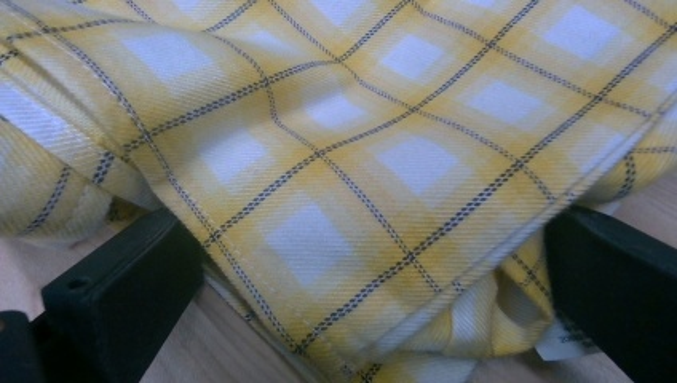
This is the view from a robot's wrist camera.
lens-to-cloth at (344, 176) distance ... 76 millimeters.
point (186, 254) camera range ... 77 millimeters.
